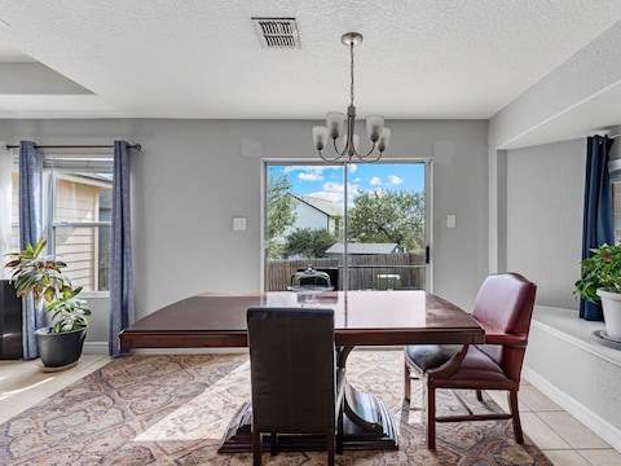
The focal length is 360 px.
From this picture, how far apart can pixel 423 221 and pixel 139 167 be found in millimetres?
3003

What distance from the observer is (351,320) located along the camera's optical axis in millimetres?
1825

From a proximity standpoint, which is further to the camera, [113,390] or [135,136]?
[135,136]

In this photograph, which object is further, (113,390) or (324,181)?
(324,181)

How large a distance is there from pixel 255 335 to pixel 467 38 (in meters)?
2.05

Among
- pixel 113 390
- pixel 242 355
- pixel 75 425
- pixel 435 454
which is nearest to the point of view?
pixel 435 454

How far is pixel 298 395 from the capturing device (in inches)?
65.7

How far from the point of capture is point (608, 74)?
1.86 m

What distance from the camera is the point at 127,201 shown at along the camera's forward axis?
145 inches

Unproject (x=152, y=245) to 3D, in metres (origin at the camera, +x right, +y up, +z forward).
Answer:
(-1.61, -0.13, 3.82)

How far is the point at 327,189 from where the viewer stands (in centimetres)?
376

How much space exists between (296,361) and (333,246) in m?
2.20

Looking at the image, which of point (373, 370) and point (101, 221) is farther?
point (101, 221)

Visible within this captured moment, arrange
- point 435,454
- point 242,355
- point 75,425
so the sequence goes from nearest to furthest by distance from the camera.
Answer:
point 435,454 < point 75,425 < point 242,355

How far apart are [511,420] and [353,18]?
257 centimetres

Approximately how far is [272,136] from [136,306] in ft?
7.29

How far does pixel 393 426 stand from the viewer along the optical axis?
7.11 feet

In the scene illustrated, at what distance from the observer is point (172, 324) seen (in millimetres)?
1839

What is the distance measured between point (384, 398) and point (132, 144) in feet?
11.2

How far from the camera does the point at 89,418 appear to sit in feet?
8.25

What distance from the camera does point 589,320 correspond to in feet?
8.57

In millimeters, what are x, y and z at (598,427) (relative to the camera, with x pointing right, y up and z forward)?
(1745, -1180, 1996)

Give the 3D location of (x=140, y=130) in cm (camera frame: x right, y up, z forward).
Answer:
(-173, 106, 383)
